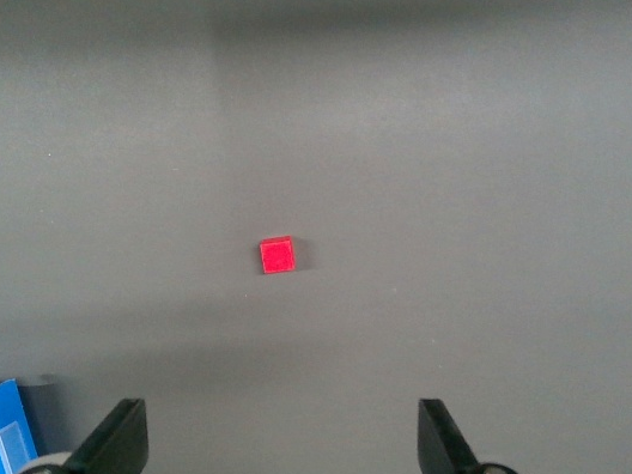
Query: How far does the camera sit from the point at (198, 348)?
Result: Measured from the camera, the point at (198, 348) is 60.2 centimetres away.
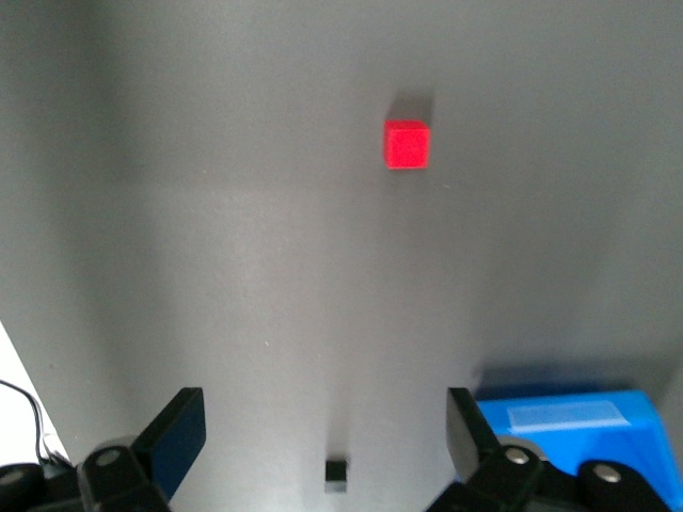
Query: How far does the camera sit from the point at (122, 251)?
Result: Measured from the camera, the point at (122, 251) is 44.1 centimetres away.
